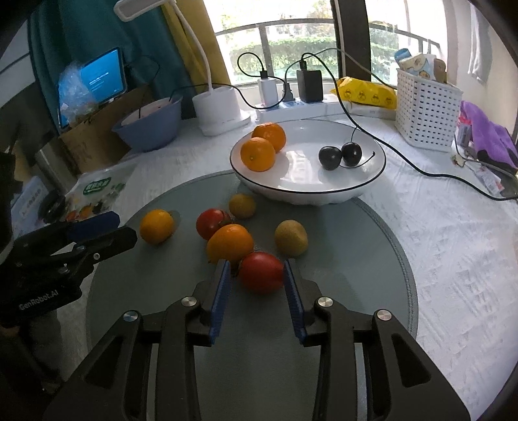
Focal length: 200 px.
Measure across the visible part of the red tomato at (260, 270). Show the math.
Real span ≈ 2.9 cm
Edge pixels: (260, 251), (260, 294)
Span in pixels = 294 − 251 = 43 px
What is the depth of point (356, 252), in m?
0.143
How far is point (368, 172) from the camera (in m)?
0.185
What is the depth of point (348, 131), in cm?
23.5
